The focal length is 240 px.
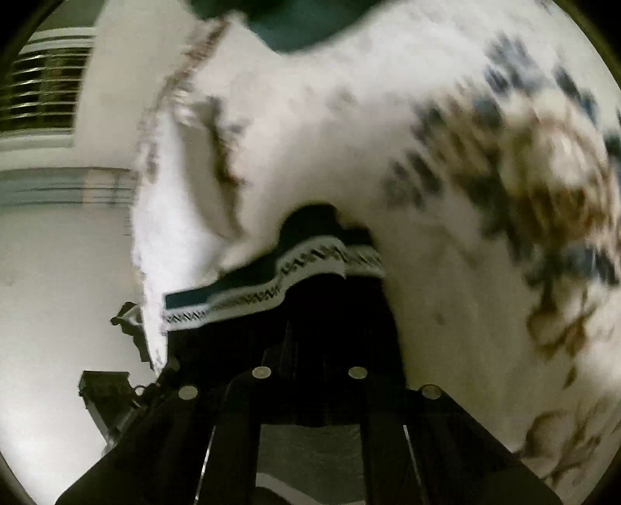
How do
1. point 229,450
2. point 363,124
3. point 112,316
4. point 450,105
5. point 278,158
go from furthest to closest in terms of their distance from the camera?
1. point 112,316
2. point 278,158
3. point 363,124
4. point 450,105
5. point 229,450

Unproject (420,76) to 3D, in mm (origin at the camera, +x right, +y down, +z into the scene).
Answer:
(48, -78, 71)

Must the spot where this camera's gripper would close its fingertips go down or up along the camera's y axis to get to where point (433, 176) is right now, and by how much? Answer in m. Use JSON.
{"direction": "up", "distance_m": 0.069}

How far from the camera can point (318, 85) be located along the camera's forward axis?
105 mm

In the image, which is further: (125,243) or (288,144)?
(125,243)

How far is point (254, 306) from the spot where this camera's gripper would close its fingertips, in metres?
0.04

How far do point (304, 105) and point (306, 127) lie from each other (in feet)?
0.05

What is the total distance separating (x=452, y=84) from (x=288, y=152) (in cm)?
9.1

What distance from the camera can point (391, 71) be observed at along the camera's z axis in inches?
3.10

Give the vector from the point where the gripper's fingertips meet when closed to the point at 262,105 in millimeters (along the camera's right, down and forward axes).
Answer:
(-32, -140, 5)

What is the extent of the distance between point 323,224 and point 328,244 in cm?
1.0

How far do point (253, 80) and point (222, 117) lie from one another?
0.04m

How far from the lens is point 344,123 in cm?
9.7

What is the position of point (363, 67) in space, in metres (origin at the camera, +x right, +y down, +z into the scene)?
(0.027, -0.095, 0.087)

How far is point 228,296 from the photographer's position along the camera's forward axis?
0.15 metres

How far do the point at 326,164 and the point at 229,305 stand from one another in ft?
0.34

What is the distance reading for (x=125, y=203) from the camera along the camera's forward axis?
1.42 meters

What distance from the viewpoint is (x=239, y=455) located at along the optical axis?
1.53 inches

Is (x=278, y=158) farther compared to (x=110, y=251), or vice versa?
(x=110, y=251)

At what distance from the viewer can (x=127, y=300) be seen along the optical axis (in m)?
1.37

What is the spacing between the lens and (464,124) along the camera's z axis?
0.221 feet

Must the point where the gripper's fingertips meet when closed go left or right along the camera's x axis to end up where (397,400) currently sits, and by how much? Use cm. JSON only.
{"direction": "right", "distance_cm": 2.6}

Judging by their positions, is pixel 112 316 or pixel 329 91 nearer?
pixel 329 91

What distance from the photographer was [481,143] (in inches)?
2.55

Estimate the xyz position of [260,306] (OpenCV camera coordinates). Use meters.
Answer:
(-0.028, 0.027, 0.133)

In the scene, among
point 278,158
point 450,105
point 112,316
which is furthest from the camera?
point 112,316

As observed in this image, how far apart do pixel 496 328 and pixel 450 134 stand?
76 mm
